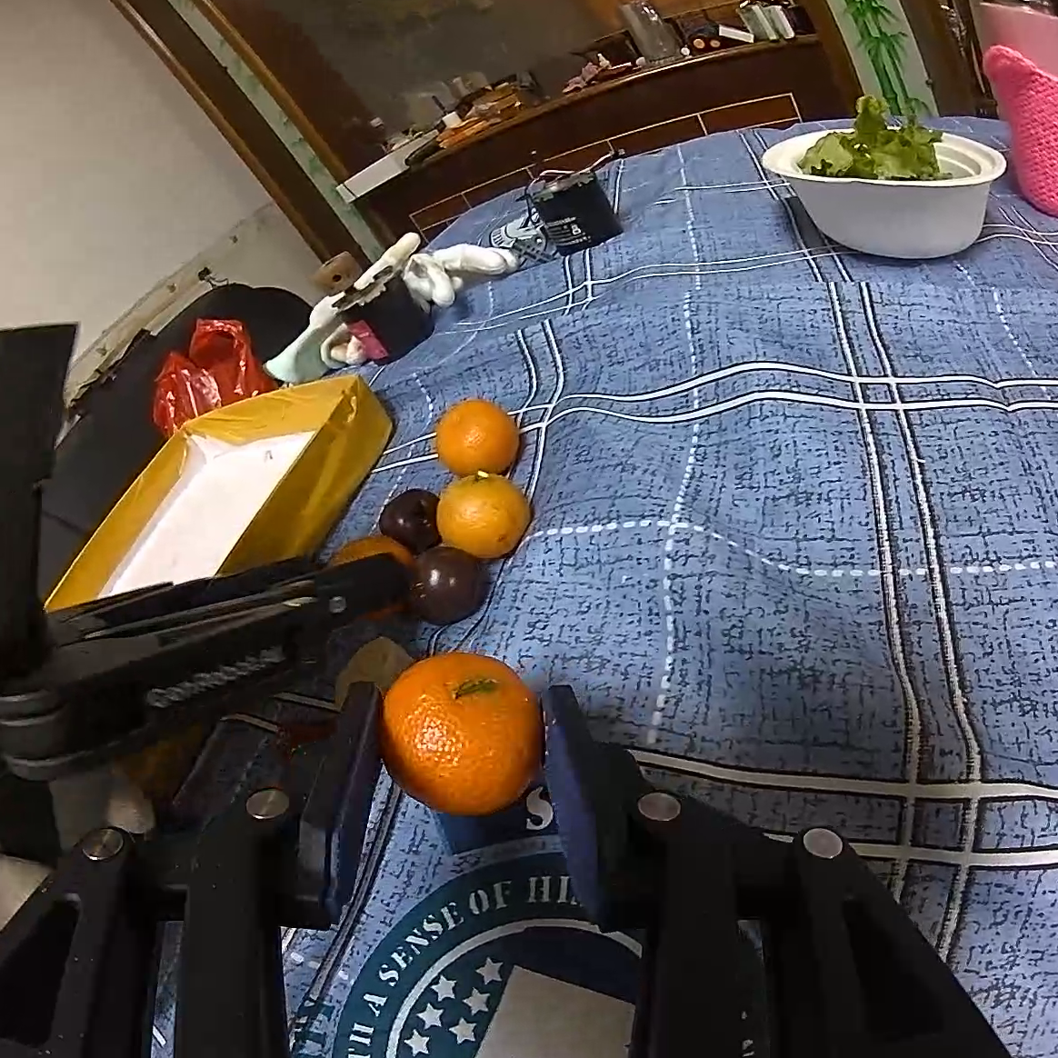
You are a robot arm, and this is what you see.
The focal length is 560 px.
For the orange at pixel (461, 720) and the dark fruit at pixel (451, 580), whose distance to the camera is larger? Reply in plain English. The dark fruit lies farther out.
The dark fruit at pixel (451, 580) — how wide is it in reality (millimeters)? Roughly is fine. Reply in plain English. About 26 mm.
